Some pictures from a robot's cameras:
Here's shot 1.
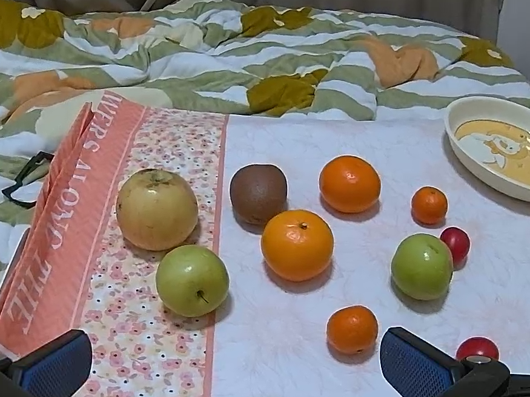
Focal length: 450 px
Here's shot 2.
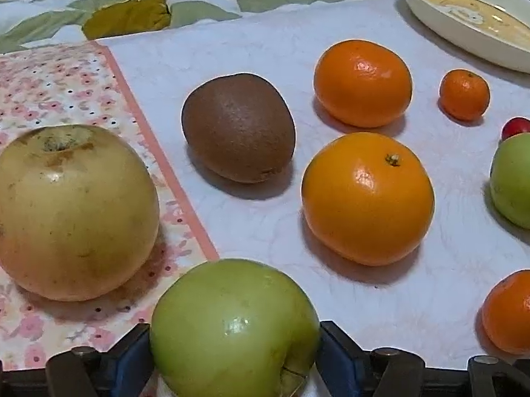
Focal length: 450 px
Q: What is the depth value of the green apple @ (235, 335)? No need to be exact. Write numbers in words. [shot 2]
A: twelve centimetres
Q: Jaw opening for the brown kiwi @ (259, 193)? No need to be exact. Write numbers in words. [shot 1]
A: five centimetres
